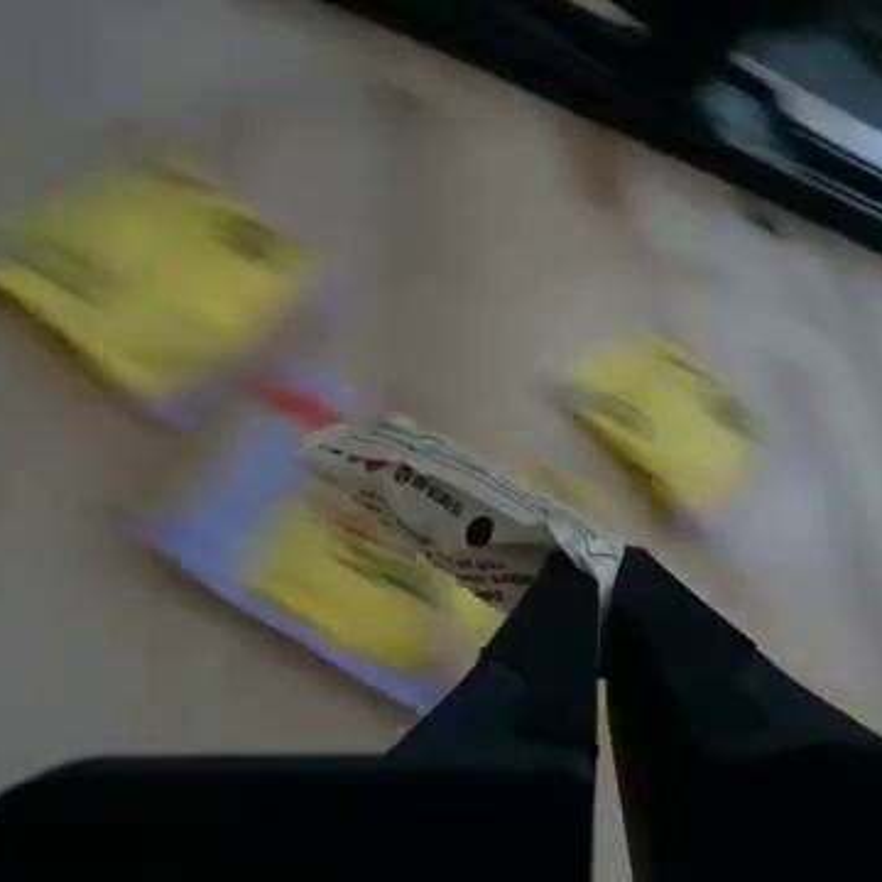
[INFO] the yellow packet @ (x=138, y=260) width: 7 cm
[INFO] the yellow packet @ (x=138, y=260) depth estimate: 22 cm
